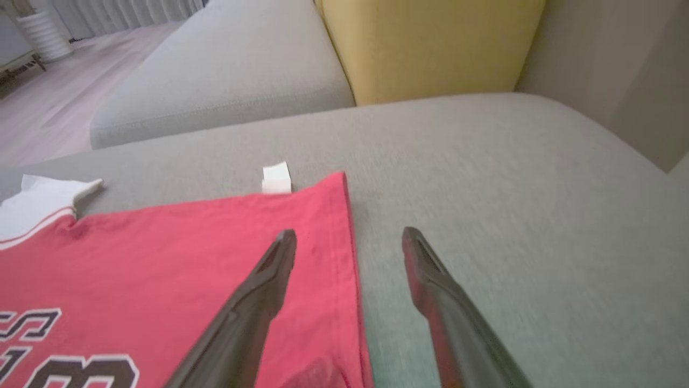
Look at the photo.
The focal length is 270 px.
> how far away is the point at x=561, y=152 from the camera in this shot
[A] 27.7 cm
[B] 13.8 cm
[A]
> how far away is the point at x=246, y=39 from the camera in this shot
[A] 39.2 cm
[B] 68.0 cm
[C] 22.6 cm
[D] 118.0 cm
[B]
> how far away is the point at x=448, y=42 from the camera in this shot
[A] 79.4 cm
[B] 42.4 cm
[B]
